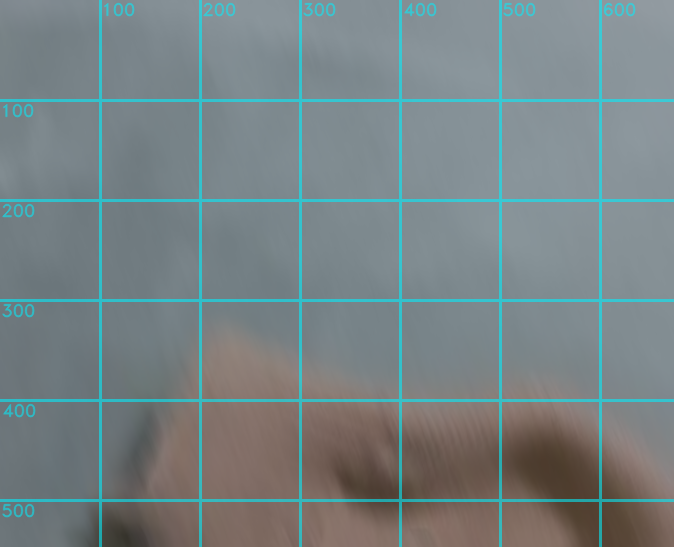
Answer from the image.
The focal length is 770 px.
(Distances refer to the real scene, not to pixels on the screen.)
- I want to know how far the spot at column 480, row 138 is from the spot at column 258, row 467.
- Approx. 8.3 in.
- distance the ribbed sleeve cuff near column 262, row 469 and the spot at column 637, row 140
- Approx. 11.9 in.
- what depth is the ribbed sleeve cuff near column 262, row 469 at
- Approx. 7.1 in.
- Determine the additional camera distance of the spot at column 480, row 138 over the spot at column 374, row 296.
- Approx. 2.9 in.
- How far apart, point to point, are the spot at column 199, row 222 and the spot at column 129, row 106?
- Approx. 2.5 in.
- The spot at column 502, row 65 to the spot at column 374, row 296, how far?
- Approx. 7.2 in.
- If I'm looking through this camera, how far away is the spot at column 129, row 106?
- Approx. 11.3 in.
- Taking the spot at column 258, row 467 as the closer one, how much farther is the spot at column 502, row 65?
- Approx. 8.1 in.
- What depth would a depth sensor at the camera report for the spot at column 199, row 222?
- Approx. 10.3 in.
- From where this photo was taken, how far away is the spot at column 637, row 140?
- Approx. 15.4 in.
